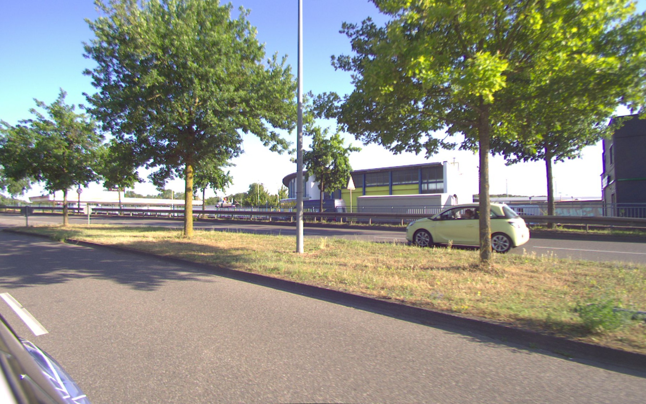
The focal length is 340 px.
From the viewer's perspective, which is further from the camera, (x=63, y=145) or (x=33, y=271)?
(x=63, y=145)

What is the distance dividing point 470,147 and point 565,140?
8.54m

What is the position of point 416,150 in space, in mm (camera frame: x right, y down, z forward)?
(2082, -1043, 7120)

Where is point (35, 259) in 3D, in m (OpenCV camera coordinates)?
(-8.31, 1.66, 9.88)

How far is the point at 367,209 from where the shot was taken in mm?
23863

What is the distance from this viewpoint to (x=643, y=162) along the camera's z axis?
797 inches

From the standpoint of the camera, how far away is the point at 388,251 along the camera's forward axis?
30.9 feet

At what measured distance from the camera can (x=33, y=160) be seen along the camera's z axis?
59.5 feet

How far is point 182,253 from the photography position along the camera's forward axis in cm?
932

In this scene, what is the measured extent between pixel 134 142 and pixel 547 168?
17.8 m

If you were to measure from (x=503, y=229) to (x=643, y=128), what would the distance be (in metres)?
18.6

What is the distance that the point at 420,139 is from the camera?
7.13 metres

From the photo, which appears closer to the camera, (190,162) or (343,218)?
(190,162)

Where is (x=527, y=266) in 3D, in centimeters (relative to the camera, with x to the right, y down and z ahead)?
(426, 131, 685)

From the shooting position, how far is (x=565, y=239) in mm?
8650

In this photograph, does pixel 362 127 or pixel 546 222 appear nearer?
pixel 362 127

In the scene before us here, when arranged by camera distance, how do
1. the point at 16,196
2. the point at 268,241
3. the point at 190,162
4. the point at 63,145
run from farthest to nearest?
the point at 16,196
the point at 63,145
the point at 190,162
the point at 268,241

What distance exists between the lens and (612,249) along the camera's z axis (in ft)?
33.2

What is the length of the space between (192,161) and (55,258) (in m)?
5.49

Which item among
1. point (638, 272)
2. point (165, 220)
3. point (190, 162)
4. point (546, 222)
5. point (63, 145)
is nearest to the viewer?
point (638, 272)

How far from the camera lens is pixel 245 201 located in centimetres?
5358

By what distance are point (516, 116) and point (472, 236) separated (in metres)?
3.73

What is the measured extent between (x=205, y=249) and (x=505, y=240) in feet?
29.2
